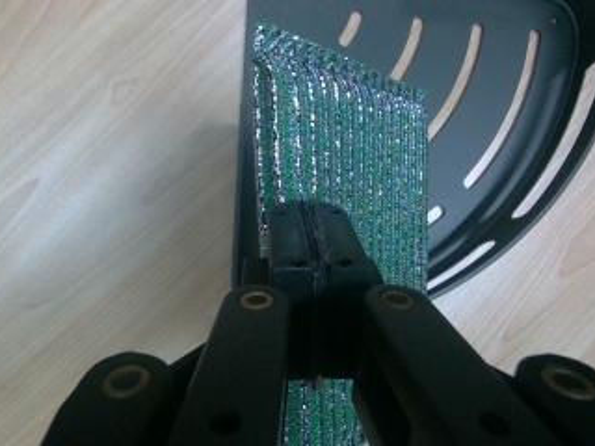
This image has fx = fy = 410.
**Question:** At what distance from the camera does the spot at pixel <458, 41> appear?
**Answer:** Close to 27.2 cm.

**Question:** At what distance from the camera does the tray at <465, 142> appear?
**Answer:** Close to 27.0 cm.

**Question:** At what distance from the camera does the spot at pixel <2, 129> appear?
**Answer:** Close to 22.4 cm.

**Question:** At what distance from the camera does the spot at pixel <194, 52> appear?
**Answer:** Close to 24.4 cm.

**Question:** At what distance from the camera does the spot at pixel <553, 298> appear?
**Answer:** Close to 27.8 cm.

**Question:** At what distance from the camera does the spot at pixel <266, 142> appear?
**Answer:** Close to 13.0 cm.

